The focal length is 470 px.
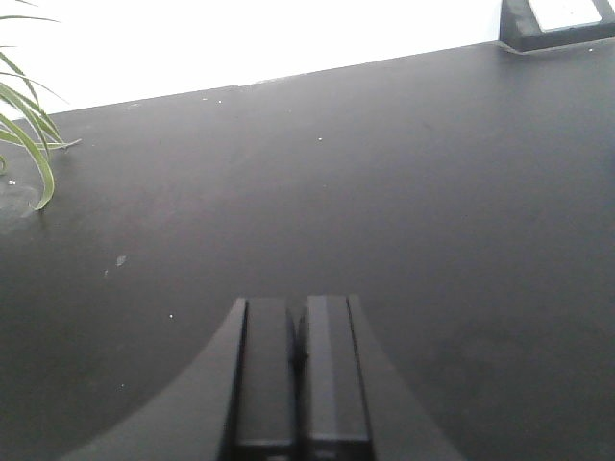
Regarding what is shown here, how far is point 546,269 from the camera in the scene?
32.4cm

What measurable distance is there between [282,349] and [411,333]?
22.0 cm

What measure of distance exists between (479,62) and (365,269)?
1.574 ft

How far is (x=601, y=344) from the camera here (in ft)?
0.877

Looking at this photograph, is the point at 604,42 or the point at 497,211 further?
the point at 604,42

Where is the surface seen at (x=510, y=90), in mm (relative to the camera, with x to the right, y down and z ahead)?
(266, -149, 593)

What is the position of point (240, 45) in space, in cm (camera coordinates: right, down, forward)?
(-9.2, -27.1, 78.1)

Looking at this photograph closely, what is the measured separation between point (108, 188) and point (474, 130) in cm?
41.9

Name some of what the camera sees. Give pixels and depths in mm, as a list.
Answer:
- bare matte black worktop [384, 192]: 442 mm

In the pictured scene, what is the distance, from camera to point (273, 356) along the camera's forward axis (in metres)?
0.094

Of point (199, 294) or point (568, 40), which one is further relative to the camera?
point (568, 40)

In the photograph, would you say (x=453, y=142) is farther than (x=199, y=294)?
Yes

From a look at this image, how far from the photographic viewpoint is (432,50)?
792mm

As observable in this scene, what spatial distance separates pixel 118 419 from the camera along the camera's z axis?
0.919ft

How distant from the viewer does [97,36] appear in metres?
0.770

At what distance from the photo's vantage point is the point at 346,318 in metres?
0.104

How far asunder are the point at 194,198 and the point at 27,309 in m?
0.184

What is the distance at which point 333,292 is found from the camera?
1.117 feet
